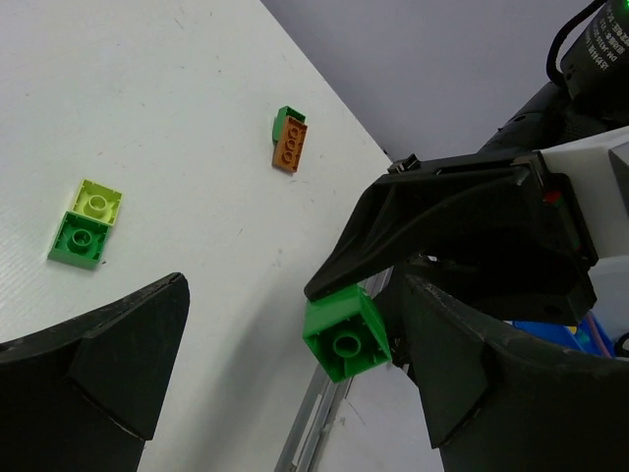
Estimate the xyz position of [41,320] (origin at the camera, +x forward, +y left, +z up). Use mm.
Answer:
(268, 186, -56)

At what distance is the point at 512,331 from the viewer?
88 millimetres

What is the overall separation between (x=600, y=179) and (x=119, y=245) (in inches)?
12.70

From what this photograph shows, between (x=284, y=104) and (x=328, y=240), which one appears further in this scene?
(x=284, y=104)

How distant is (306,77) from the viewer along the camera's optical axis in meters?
0.594

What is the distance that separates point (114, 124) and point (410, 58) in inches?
18.82

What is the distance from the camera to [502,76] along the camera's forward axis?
0.593m

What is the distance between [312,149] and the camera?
1.773 feet

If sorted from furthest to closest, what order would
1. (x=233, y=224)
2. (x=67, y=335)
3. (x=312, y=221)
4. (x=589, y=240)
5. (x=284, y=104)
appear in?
(x=284, y=104)
(x=312, y=221)
(x=233, y=224)
(x=589, y=240)
(x=67, y=335)

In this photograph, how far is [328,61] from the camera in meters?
0.673

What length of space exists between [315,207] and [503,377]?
438mm

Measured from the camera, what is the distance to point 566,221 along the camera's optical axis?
6.31 inches

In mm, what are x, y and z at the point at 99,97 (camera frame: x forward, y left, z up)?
(354, 192, 131)

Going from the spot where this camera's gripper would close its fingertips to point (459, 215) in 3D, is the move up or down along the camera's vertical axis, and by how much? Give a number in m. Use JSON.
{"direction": "up", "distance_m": 0.027}

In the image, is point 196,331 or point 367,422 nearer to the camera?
point 196,331

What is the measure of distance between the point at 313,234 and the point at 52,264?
0.923 feet

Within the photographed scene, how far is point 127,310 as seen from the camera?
0.336 feet

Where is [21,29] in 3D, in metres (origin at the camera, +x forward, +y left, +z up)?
(0.327, 0.245, 0.179)

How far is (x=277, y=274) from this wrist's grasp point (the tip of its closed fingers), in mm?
276

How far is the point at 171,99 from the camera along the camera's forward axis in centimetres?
40.8

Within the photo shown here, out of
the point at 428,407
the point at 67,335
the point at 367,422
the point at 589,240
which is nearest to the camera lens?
the point at 67,335

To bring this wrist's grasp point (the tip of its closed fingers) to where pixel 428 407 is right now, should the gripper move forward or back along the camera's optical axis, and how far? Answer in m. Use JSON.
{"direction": "back", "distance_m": 0.034}

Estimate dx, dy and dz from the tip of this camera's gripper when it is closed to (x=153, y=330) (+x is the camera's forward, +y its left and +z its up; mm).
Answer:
(-32, 41, -11)

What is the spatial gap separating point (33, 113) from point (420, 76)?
55.0 cm

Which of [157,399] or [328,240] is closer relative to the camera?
[157,399]

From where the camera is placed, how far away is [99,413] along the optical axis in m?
0.088

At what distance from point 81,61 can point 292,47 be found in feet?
1.101
